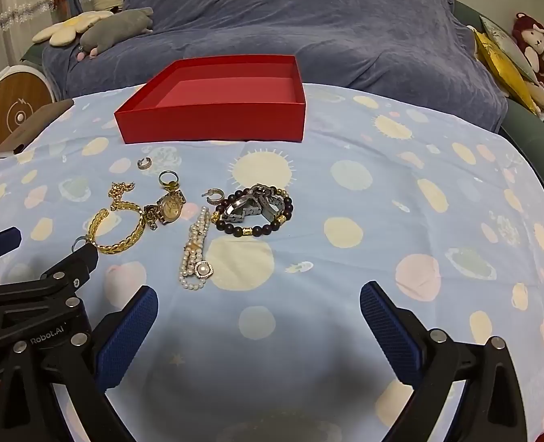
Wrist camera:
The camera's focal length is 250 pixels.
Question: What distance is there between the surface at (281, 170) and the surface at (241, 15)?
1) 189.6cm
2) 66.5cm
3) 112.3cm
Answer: 3)

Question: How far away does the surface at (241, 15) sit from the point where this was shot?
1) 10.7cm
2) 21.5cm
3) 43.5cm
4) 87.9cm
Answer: 4)

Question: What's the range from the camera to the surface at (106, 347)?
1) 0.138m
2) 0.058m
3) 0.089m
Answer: 2)

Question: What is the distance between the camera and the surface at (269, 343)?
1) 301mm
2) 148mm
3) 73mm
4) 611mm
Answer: 2)

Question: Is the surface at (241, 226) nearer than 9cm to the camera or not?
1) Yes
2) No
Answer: 2)

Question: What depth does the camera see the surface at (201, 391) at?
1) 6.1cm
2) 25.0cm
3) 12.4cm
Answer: 3)

